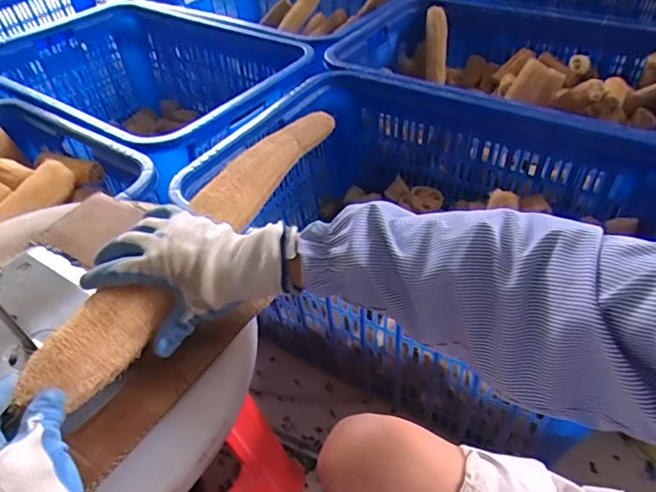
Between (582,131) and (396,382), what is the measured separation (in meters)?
0.598

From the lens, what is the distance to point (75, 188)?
100.5cm

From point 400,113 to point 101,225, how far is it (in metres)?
0.781

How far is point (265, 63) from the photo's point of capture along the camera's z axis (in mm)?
1480

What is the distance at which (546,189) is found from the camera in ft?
3.478

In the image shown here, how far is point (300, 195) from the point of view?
4.053ft

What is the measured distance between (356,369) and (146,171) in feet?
1.785

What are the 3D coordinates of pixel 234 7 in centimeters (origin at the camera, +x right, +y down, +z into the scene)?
(-41.2, -104.7, 219.1)

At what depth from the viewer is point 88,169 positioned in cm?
101.3

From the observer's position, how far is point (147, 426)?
0.418 metres

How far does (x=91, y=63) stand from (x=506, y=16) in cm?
136.1

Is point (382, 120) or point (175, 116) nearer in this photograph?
point (382, 120)

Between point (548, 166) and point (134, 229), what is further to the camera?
point (548, 166)

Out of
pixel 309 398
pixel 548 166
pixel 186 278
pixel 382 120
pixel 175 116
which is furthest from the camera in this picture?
pixel 175 116

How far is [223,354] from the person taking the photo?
47.6 centimetres

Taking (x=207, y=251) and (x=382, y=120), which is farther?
(x=382, y=120)

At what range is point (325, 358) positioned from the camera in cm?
98.4

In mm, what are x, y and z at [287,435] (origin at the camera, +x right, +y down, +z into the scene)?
(-79, 371, 934)

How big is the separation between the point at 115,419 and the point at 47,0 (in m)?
2.315

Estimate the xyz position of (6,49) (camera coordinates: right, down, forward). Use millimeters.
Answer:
(-961, -587, 1488)

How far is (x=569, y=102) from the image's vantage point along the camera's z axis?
1221 mm

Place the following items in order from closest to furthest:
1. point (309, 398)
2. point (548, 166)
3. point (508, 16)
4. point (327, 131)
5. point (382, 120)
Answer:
point (327, 131), point (309, 398), point (548, 166), point (382, 120), point (508, 16)

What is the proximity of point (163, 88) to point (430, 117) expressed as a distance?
1158 millimetres
